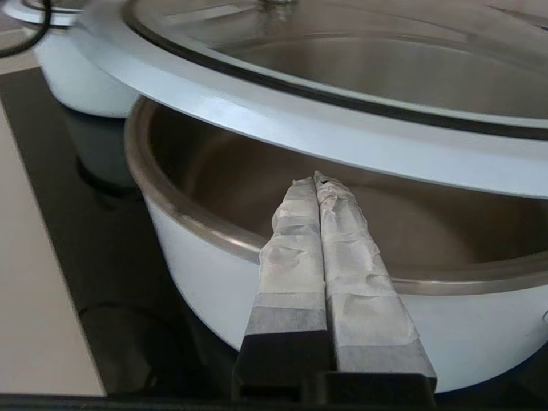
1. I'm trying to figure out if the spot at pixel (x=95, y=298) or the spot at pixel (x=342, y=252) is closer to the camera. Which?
the spot at pixel (x=342, y=252)
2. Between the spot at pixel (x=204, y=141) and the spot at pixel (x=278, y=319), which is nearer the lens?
the spot at pixel (x=278, y=319)
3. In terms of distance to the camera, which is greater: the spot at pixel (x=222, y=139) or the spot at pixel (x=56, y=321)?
the spot at pixel (x=222, y=139)
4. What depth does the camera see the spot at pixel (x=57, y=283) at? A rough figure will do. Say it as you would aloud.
twenty-eight centimetres
